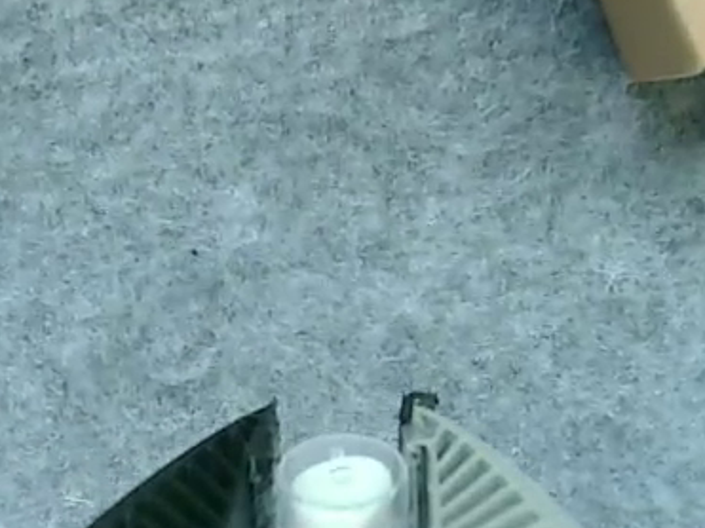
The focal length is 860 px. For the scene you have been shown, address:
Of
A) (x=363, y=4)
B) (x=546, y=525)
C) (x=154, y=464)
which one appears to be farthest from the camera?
(x=154, y=464)

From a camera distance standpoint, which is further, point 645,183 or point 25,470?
point 25,470

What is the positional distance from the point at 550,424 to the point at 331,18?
9.4cm

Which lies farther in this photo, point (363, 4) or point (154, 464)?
point (154, 464)

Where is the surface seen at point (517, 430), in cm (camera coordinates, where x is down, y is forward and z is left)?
(3.5, 18.1, -3.5)

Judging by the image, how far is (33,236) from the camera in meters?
0.180

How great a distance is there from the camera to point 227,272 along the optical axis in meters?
0.179

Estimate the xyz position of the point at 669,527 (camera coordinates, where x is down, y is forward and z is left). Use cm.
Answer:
(5.6, 18.3, -6.8)

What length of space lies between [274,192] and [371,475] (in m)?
0.069

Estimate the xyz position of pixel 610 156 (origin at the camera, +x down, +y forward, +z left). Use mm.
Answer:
(-21, 170, -50)

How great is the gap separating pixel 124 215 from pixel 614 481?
0.385 feet

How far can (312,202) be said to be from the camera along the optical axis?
6.88 inches

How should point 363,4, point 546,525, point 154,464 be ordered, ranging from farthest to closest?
point 154,464 → point 363,4 → point 546,525

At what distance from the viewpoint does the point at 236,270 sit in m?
0.178

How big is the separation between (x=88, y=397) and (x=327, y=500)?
83mm

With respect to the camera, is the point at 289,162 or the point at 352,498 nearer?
the point at 352,498

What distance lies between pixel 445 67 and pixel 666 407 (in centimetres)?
8.3

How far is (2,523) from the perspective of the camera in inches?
7.61

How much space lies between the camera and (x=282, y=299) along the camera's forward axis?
17.9 cm

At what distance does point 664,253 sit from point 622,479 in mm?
49

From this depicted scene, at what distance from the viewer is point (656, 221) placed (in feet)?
0.563

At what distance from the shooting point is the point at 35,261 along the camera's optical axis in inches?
7.13

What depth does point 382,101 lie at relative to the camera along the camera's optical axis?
17.0cm
